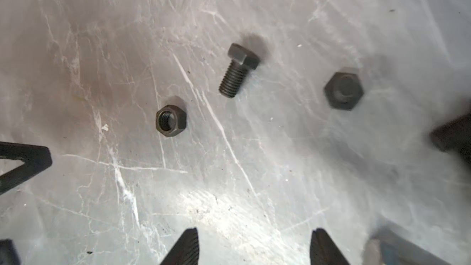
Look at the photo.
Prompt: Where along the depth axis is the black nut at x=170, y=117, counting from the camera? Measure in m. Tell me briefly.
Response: Along the camera's viewing axis, the black nut at x=170, y=117 is 0.192 m out.

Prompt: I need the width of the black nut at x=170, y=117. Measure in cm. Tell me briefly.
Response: Edge to edge, the black nut at x=170, y=117 spans 2.4 cm.

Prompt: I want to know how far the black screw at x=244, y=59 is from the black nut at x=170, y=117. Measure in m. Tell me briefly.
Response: Straight-line distance, the black screw at x=244, y=59 to the black nut at x=170, y=117: 0.079 m.

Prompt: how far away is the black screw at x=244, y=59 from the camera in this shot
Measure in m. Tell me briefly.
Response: From the lens, the black screw at x=244, y=59 is about 0.157 m away.

